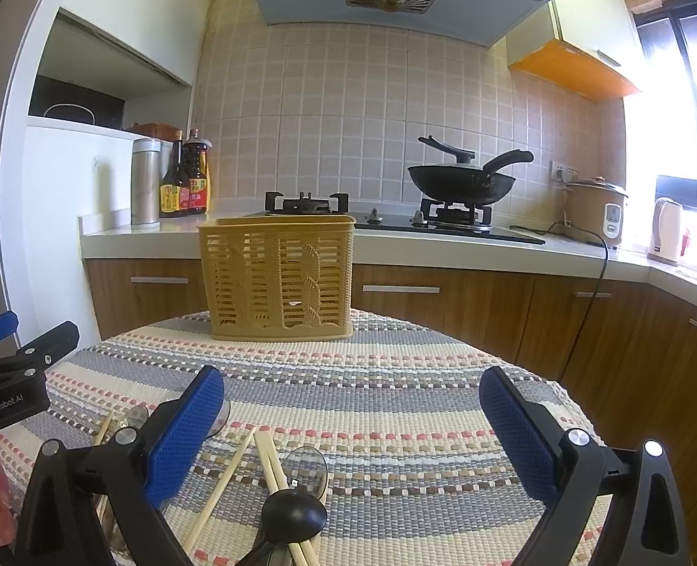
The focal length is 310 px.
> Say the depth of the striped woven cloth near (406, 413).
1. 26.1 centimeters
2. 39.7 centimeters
1
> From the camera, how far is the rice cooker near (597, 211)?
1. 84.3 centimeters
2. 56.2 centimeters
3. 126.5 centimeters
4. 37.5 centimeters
1
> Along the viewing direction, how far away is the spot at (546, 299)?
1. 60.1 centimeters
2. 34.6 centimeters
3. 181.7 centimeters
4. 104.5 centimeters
1
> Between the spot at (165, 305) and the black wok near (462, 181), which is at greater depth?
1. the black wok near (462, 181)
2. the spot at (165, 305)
1
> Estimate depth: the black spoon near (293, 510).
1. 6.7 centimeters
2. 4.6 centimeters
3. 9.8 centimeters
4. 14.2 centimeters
4
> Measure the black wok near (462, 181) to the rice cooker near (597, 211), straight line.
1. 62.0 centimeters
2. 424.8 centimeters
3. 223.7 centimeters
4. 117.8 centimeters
1
